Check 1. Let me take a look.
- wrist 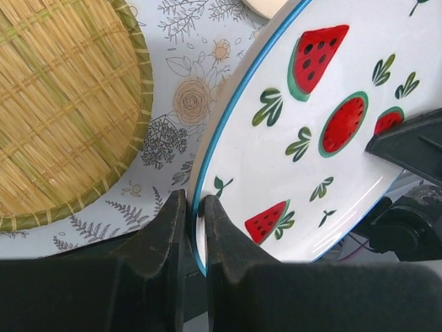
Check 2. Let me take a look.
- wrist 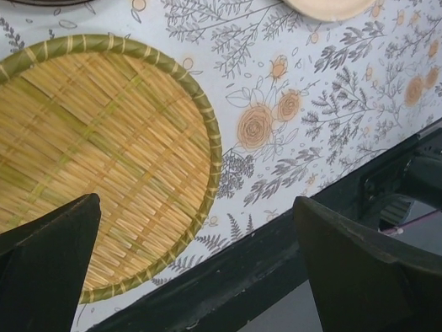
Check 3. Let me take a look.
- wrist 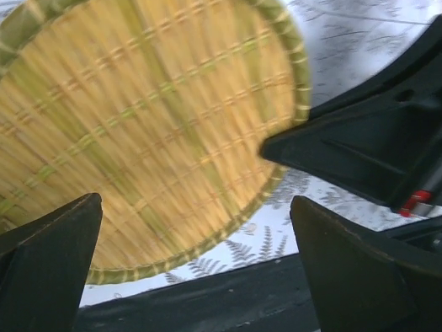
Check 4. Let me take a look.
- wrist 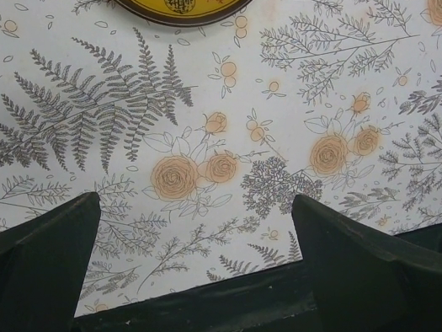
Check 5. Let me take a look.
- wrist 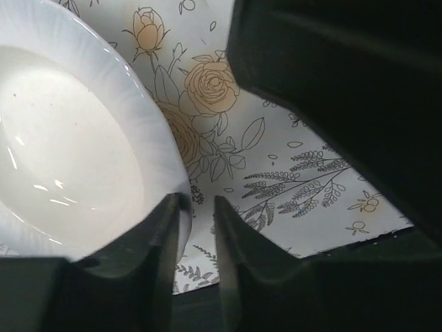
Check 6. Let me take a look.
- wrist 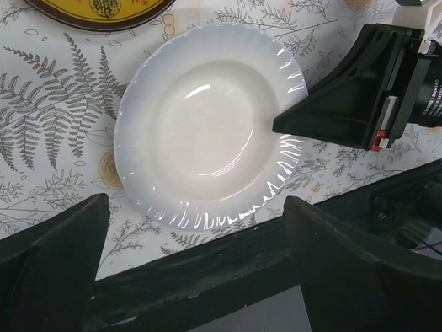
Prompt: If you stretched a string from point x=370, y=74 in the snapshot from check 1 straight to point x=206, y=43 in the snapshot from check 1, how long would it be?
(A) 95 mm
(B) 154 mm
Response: B

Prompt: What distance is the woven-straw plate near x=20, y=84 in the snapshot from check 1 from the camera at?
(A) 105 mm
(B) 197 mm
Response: B

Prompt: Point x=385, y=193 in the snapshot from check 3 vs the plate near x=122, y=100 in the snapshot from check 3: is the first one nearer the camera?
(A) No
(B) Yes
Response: A

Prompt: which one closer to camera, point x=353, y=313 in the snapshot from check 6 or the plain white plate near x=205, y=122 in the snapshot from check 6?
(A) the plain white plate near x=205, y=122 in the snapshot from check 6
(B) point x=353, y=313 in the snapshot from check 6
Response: B

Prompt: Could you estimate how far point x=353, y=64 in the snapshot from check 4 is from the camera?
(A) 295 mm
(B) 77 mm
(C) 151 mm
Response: A

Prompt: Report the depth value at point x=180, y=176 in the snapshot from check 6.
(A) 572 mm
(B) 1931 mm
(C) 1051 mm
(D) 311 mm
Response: D

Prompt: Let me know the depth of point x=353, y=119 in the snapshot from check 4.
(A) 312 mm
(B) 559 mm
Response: A

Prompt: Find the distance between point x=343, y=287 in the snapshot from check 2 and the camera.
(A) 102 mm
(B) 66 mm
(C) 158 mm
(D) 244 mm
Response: A

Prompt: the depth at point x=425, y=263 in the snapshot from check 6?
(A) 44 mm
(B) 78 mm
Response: B

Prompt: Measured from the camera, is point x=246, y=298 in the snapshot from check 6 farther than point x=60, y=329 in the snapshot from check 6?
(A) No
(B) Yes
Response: B

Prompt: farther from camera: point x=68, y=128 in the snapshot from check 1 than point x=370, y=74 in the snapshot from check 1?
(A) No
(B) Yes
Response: B

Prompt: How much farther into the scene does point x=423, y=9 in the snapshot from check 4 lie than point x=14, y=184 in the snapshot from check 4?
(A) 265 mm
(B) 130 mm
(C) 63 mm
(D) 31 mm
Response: C

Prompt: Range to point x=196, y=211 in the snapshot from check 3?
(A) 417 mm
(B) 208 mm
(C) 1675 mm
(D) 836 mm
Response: B

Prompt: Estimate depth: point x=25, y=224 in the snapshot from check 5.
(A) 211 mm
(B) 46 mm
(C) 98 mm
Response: A

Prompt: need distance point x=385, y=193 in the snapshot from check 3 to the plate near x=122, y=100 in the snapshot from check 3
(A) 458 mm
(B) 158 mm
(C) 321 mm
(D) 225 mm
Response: B

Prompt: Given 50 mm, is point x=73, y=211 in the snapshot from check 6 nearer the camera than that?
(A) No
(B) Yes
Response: A

